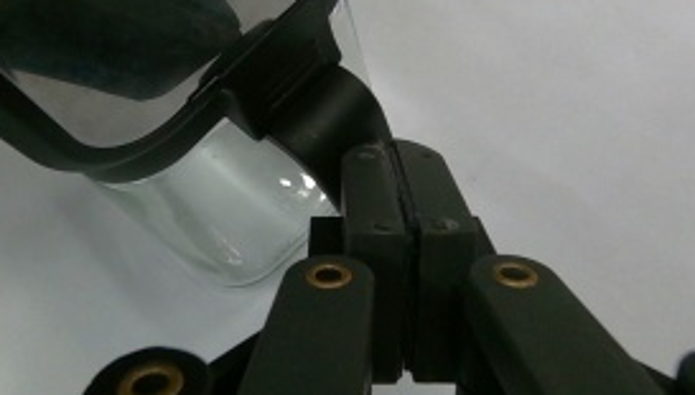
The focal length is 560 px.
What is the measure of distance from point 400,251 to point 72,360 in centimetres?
13.6

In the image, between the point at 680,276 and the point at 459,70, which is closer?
the point at 680,276

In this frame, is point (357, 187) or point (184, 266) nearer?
point (357, 187)

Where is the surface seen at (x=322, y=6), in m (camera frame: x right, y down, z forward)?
(-0.004, -0.032, 0.090)

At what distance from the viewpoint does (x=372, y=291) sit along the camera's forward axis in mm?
68

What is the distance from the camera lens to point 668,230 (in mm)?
147

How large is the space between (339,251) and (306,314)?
0.02 m

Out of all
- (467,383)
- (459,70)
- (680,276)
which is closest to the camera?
(467,383)

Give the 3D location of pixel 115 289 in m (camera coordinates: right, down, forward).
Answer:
(-0.073, 0.029, 0.177)

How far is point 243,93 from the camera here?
8.8cm

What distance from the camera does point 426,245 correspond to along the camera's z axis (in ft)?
0.25

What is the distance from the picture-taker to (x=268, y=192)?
18.1 centimetres

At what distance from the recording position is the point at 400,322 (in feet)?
0.26

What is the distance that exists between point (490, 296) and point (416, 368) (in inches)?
0.78

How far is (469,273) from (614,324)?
88 mm

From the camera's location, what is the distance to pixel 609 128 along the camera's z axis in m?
0.17

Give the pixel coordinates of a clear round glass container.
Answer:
(227, 200)

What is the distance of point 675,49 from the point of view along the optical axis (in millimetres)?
173
